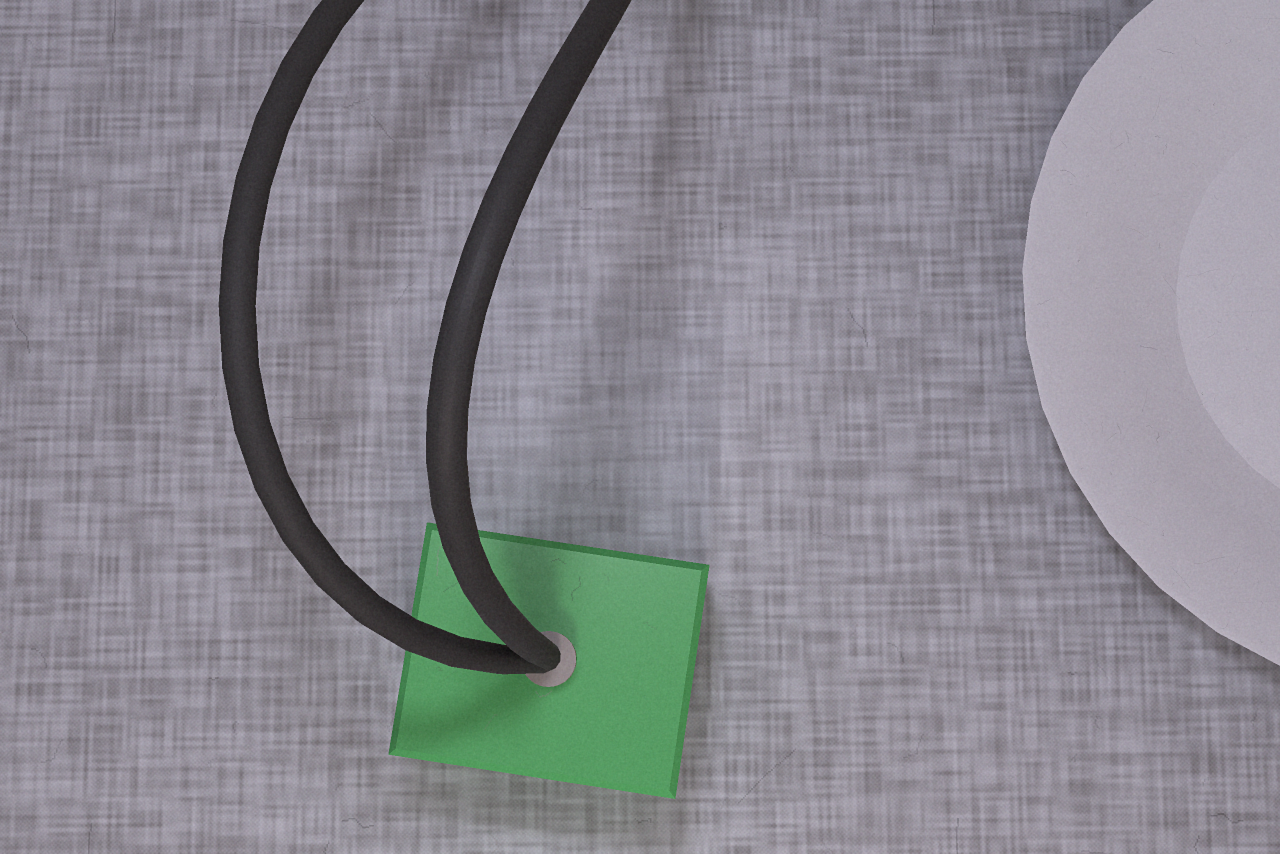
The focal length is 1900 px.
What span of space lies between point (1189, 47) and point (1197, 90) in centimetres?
1.3

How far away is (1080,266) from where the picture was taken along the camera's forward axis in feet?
1.85

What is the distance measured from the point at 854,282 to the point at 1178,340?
0.10 meters

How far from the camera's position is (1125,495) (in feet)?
1.81

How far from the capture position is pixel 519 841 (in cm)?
56.0

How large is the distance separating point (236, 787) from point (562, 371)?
15.7 cm

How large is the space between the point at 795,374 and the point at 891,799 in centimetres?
13.0

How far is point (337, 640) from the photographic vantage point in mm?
568

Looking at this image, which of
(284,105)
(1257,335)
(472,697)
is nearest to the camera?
(284,105)

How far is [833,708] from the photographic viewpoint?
0.56 meters

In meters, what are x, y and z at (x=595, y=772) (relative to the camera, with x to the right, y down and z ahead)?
(-0.012, 0.092, 0.506)

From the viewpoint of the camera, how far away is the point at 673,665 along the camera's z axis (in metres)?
0.51

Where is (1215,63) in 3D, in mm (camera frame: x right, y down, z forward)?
(174, -110, 575)

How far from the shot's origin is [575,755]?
0.51m

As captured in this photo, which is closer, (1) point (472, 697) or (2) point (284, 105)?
(2) point (284, 105)

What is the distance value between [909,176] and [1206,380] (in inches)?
4.28

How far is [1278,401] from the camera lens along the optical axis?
57.0cm

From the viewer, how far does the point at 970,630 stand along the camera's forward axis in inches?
22.30

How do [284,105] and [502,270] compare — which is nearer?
[284,105]

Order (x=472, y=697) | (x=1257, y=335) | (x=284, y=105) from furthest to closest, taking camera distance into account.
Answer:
(x=1257, y=335)
(x=472, y=697)
(x=284, y=105)

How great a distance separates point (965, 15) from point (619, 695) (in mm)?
242

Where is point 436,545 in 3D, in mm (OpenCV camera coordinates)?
(-55, 32, 514)
